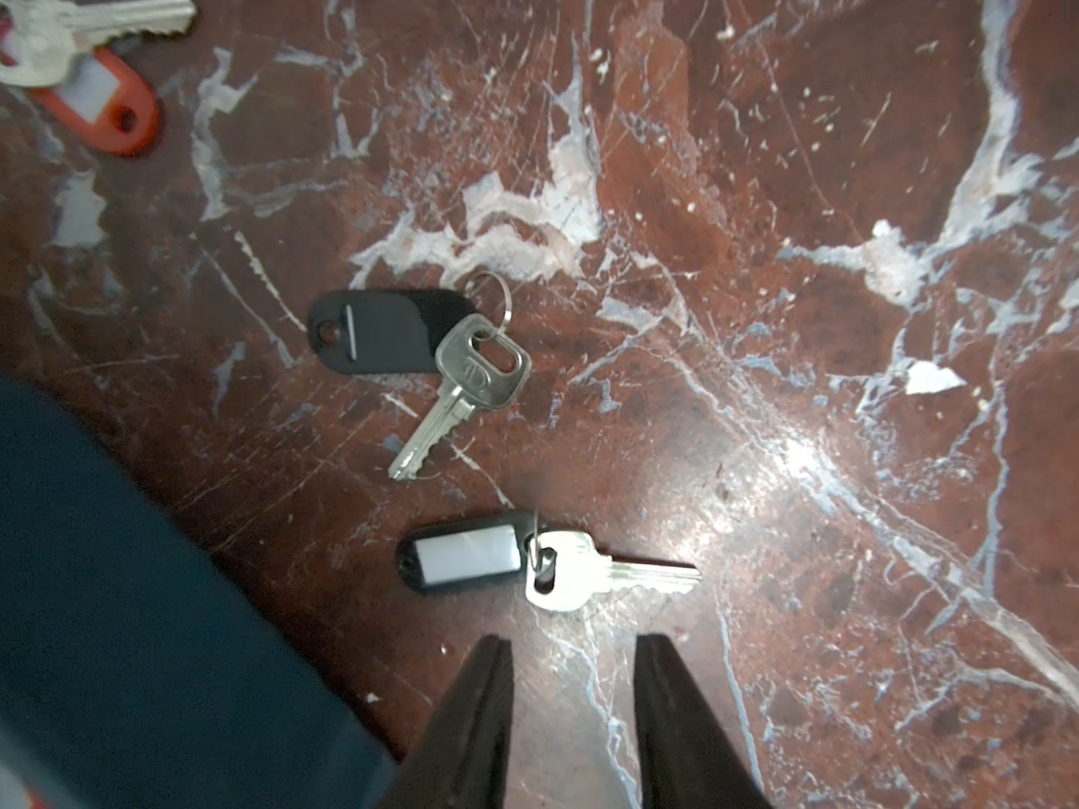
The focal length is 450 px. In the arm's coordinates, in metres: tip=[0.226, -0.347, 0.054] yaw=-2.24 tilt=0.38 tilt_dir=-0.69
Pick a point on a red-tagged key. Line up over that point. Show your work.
Red-tagged key: at (40, 52)
Spot straight below the gripper: (571, 569)
Offset right in the image ≈ -0.139 m
Offset up in the image ≈ 0.134 m
Image right, in the arm's axes = (cos(yaw), sin(yaw)) = (cos(-2.24), sin(-2.24)) = (-0.620, -0.784)
Image up, in the arm's axes = (-sin(yaw), cos(yaw)) = (0.784, -0.620)
Move = offset right × image right + offset up × image up = -0.139 × (-0.620, -0.784) + 0.134 × (0.784, -0.620) = (0.191, 0.026) m
Goal = tip + move = (0.226, -0.347) + (0.191, 0.026) = (0.417, -0.321) m
Length of the move = √(0.191² + 0.026²) = 0.193 m
Already lined up (within 0.02 m)? 0.193 ≥ 0.02, so no
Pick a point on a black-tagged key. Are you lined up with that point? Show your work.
Black-tagged key: at (542, 567)
Spot straight below the gripper: (571, 569)
Offset right in the image ≈ -0.009 m
Offset up in the image ≈ 0.000 m
Image right, in the arm's axes = (cos(yaw), sin(yaw)) = (cos(-2.24), sin(-2.24)) = (-0.620, -0.784)
Image up, in the arm's axes = (-sin(yaw), cos(yaw)) = (0.784, -0.620)
Move = offset right × image right + offset up × image up = -0.009 × (-0.620, -0.784) + 0.000 × (0.784, -0.620) = (0.006, 0.007) m
Goal = tip + move = (0.226, -0.347) + (0.006, 0.007) = (0.232, -0.340) m
Length of the move = √(0.006² + 0.007²) = 0.009 m
Lined up (within 0.02 m)? 0.009 < 0.02, so yes
